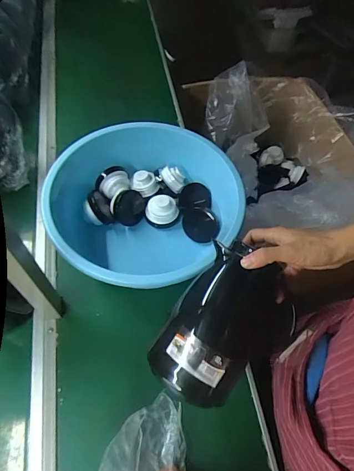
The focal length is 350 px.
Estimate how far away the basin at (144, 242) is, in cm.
71.1
